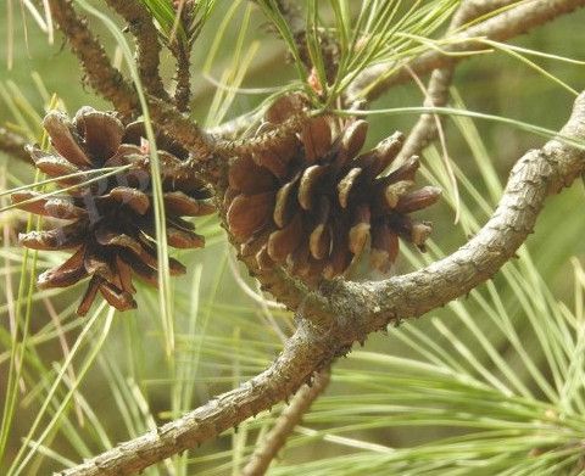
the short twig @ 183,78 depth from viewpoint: 16 inches
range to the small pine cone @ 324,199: 17 inches
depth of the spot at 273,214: 17 inches
